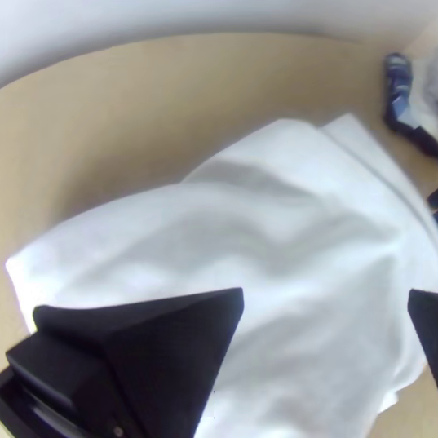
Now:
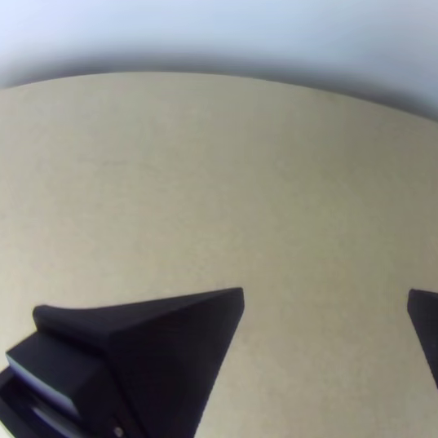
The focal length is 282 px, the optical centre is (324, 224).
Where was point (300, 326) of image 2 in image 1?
hidden
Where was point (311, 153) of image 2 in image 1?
[135, 118]
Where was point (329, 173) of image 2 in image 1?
[161, 135]
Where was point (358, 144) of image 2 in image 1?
[206, 85]
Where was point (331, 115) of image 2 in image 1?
[169, 61]
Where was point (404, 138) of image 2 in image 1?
[278, 61]
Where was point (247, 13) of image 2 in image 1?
out of view
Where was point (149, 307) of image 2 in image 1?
on the gripper
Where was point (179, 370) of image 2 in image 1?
on the gripper
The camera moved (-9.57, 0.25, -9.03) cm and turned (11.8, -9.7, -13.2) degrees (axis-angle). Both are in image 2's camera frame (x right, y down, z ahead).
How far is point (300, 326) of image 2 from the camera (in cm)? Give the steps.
In image 1: hidden, so can't triangulate
Depth ≈ 24.1 cm
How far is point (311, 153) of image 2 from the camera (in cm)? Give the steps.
In image 1: (135, 118)
Lens distortion: too large to triangulate
Depth ≈ 33.2 cm
